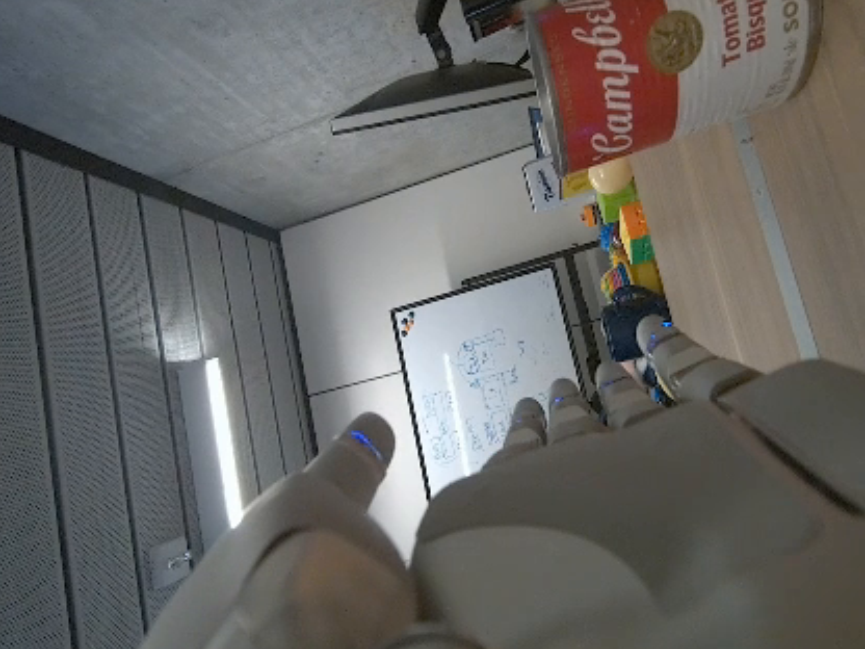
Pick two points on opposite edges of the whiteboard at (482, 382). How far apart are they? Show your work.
True span ≈ 74.2 cm
Edge pixels: (411, 400), (574, 360)
Span in the image = √((574 - 411)² + (400 - 360)²) = 168 px
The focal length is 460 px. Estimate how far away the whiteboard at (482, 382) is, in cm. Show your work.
Depth = focal length · true span / span in the image = 460 · 74.2 / 168 = 203.2 cm
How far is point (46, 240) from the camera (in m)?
1.423
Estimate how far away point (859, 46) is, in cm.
15.8
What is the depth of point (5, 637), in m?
1.099
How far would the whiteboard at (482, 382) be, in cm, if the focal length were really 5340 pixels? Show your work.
Depth = focal length · true span / span in the image = 5340 · 74.2 / 168 = 2358.5 cm
